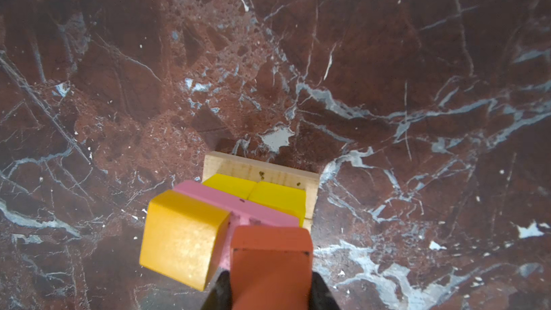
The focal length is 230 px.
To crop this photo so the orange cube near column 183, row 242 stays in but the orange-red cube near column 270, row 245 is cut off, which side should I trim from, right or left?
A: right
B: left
A
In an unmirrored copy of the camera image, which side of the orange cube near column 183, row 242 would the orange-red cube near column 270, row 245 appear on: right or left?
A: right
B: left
A
